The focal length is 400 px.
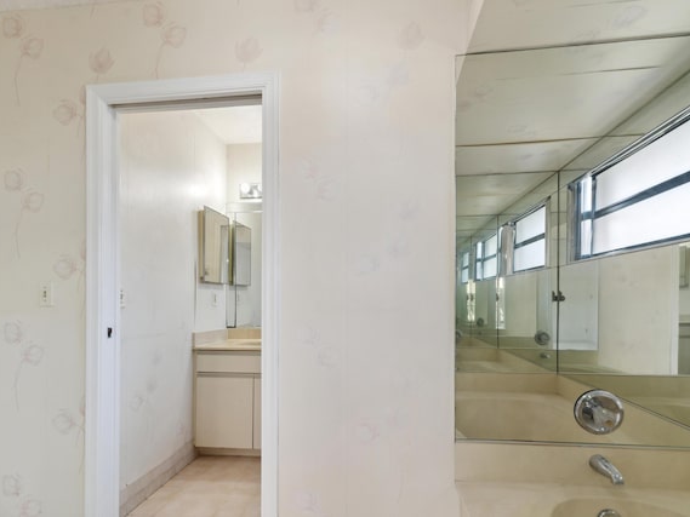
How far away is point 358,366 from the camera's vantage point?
1622mm

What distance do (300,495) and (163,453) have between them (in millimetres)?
1346

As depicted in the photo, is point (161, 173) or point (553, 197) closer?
point (553, 197)

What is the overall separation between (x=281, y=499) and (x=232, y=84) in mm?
1755

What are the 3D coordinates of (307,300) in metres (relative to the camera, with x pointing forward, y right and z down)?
(1.65, -0.16, 0.18)

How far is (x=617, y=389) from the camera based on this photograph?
147cm

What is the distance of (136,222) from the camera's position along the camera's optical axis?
2281mm

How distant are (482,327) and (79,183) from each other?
6.18 feet

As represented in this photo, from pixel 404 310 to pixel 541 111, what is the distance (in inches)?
37.4

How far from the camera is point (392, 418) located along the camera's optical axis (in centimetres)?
160

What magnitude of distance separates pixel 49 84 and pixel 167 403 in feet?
6.31

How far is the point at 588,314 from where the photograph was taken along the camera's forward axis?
154 centimetres

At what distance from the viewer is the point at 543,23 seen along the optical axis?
137 cm

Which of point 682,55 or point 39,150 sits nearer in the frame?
point 682,55

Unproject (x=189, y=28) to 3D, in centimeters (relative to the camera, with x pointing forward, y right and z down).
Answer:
(172, -68, -101)

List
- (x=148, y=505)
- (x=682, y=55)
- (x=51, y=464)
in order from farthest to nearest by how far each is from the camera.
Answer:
(x=148, y=505), (x=51, y=464), (x=682, y=55)

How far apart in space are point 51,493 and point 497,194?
2351 millimetres

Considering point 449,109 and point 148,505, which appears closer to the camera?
point 449,109

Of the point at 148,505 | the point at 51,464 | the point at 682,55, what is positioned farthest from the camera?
the point at 148,505

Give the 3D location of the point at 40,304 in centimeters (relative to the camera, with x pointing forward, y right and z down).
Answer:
(180, -140, 21)

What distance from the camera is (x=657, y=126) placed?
144 centimetres

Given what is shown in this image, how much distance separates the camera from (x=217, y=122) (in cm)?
313

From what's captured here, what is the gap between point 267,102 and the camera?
1669mm
